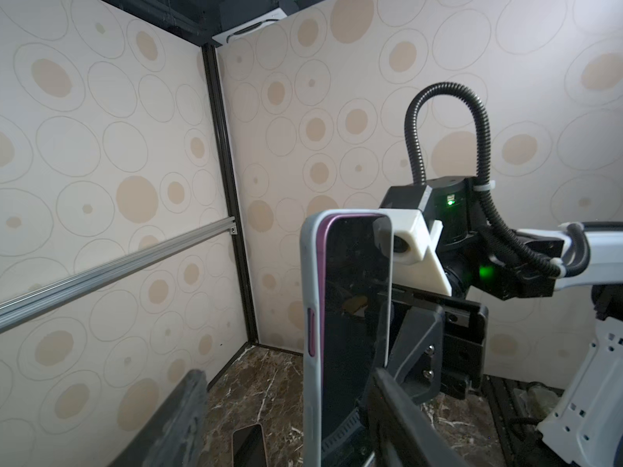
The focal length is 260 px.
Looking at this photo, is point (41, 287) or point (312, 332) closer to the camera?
point (312, 332)

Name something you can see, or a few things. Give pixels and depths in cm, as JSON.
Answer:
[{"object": "case", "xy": [310, 283], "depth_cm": 11.9}]

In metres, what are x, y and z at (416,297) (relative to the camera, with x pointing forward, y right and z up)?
(0.227, 0.086, -0.050)

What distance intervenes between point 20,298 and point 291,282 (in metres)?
0.66

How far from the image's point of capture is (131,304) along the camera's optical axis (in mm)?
575

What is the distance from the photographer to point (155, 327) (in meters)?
0.64

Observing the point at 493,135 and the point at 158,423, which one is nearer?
the point at 158,423

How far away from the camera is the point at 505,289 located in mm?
276

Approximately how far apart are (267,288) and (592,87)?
91.0 centimetres

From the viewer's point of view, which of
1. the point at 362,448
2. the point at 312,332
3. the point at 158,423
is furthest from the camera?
the point at 362,448

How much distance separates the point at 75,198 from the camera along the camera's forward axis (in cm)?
46.9

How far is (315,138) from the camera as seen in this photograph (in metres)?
0.76

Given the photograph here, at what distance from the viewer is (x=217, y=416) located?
66.2 cm

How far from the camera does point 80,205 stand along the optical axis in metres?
0.48

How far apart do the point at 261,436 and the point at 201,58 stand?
997mm

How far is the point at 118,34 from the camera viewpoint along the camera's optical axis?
0.55 metres

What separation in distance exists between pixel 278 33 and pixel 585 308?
973 mm

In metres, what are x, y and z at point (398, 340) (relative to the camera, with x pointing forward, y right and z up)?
(0.193, 0.061, -0.071)
